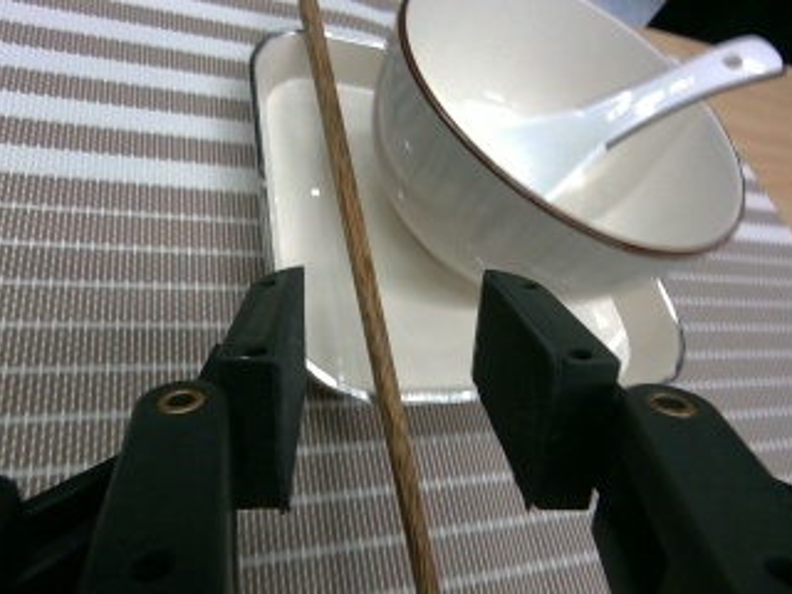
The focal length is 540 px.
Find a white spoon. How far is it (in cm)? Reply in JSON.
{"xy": [622, 117], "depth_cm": 17.8}
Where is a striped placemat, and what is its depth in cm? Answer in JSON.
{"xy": [6, 248], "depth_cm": 14.6}
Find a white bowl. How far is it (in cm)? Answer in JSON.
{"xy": [464, 206], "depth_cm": 13.6}
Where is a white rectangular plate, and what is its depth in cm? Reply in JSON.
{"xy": [439, 327], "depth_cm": 17.9}
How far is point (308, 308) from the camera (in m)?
0.166
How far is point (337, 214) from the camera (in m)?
0.189
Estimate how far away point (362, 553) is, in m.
0.138
